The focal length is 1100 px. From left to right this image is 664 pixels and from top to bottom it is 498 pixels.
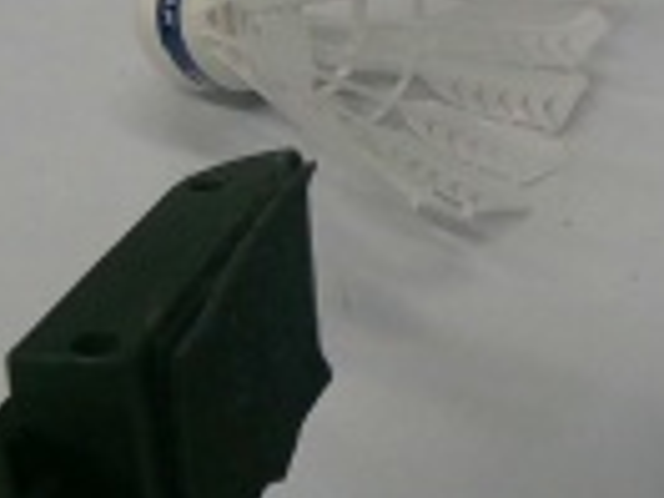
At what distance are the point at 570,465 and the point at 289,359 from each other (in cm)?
5.8

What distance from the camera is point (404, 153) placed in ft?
0.604

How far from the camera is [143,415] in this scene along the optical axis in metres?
0.072

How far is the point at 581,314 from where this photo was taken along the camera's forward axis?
153 mm

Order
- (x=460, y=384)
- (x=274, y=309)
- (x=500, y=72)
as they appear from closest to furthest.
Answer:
(x=274, y=309) → (x=460, y=384) → (x=500, y=72)

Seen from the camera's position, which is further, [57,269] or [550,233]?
[57,269]

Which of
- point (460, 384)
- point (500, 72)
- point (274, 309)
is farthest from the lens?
point (500, 72)

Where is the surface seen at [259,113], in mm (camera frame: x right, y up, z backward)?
(-12, 25, -204)

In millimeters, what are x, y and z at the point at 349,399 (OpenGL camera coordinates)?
(3, -21, -157)

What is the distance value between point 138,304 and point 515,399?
82 millimetres

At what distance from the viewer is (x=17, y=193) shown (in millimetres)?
209

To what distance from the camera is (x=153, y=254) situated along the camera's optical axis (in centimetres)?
8.4

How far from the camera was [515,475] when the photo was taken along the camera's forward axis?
141 millimetres

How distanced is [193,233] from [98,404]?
0.019 meters

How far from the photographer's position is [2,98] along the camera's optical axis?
230 mm

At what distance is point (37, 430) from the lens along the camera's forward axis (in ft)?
0.243

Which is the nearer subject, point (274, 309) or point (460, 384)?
point (274, 309)

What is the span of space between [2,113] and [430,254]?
99 mm

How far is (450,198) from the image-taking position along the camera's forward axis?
175 millimetres

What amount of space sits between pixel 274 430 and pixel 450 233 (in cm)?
8.3

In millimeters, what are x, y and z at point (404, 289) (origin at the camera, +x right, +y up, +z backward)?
(12, -6, -166)

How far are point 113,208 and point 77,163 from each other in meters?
0.016
